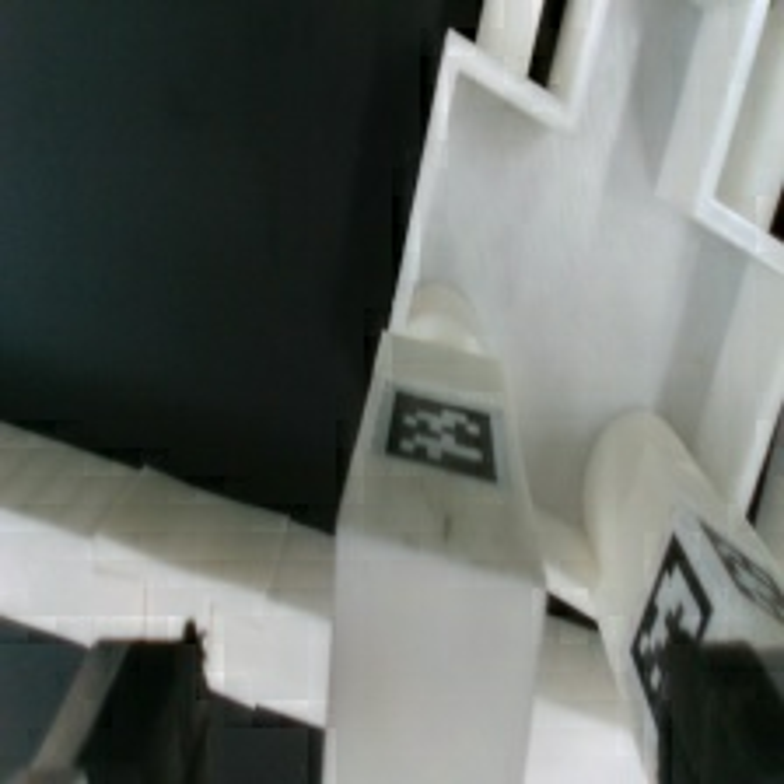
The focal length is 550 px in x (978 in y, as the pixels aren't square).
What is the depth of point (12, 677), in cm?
20.1
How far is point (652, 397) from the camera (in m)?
0.174
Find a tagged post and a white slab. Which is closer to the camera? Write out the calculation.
Tagged post: pixel (439, 526), depth ≈ 7.9 cm
White slab: pixel (579, 246), depth ≈ 16.8 cm
Comparison: 7.9 < 16.8
Closer to the camera: tagged post
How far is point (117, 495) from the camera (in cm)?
17.2
